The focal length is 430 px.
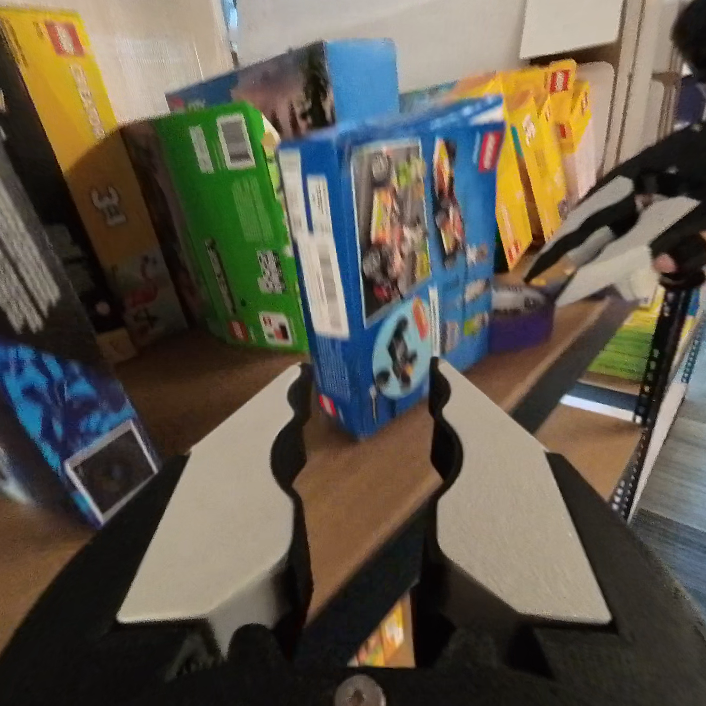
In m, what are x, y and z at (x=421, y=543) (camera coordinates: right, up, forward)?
(0.039, -0.106, 0.223)

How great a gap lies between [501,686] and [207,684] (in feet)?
0.116

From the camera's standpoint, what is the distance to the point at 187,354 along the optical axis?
0.417 meters

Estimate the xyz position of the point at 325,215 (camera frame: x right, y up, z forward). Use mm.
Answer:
(-12, 61, 206)

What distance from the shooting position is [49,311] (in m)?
0.191

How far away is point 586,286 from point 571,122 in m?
0.334

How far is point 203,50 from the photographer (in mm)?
727

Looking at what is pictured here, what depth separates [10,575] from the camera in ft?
0.652

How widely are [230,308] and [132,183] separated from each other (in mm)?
139

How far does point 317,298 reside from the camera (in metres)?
0.230

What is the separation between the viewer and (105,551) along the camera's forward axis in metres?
0.071

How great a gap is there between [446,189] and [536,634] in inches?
9.28

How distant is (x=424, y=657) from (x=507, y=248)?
0.425 metres

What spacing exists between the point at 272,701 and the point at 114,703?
0.069 ft

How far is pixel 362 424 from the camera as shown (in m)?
0.251

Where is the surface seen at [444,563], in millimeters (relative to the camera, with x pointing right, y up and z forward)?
(15, -35, 66)

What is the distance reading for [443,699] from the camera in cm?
4.5

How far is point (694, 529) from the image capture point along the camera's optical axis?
1.417 m
